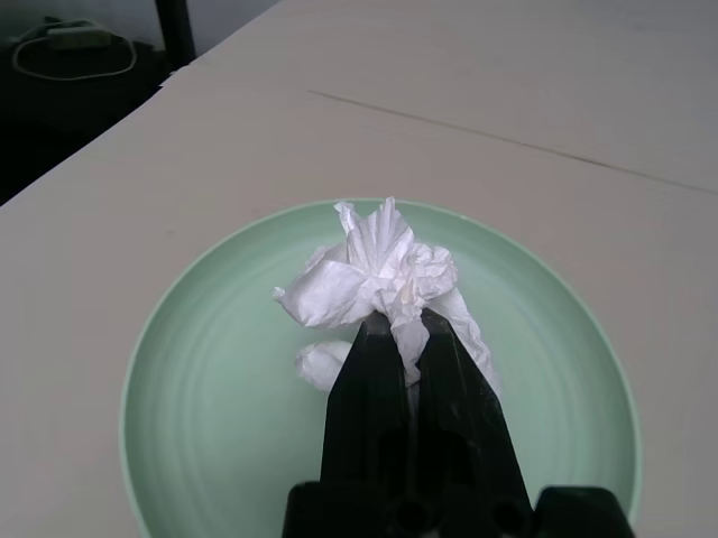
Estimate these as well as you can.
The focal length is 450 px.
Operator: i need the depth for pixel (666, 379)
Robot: 0.216 m, roughly.
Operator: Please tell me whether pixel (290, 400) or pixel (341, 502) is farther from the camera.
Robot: Pixel (290, 400) is deeper.
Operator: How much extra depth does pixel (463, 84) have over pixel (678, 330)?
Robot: Just about 0.176 m.
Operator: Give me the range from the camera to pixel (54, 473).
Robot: The depth is 0.168 m.
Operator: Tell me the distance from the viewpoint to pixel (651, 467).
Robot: It's 0.187 m away.
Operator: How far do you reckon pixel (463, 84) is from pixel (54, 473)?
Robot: roughly 0.416 m
